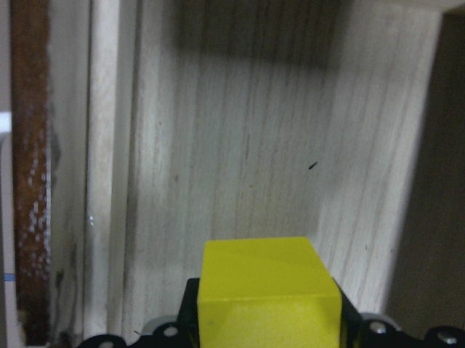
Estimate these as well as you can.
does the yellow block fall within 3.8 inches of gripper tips yes
